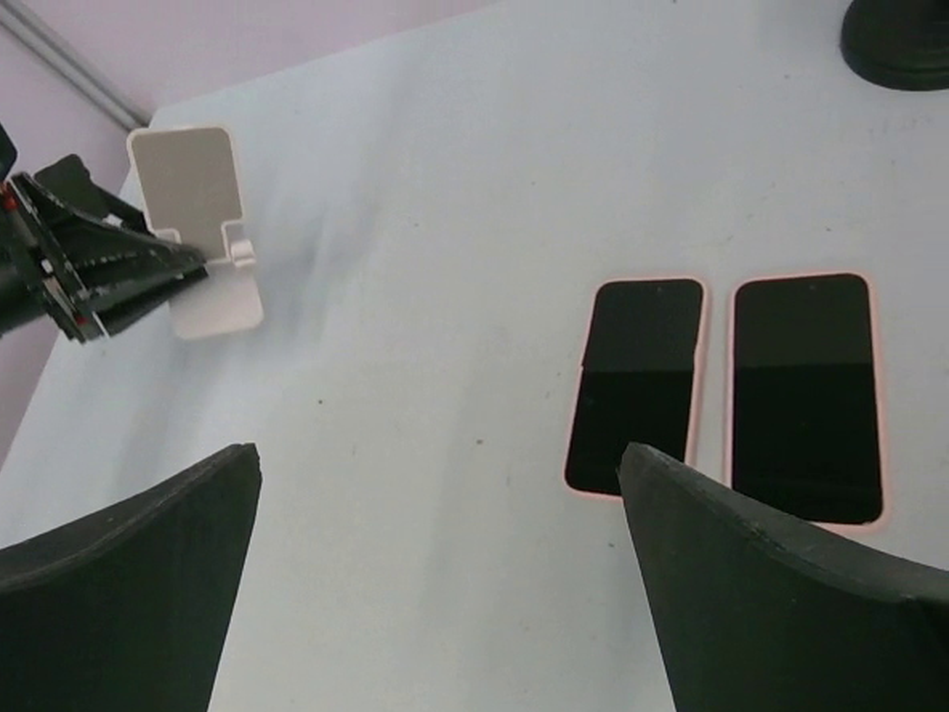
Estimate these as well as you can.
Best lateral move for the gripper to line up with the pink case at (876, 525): right.
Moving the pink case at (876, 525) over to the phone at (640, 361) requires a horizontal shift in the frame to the left.
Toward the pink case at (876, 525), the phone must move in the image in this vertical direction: down.
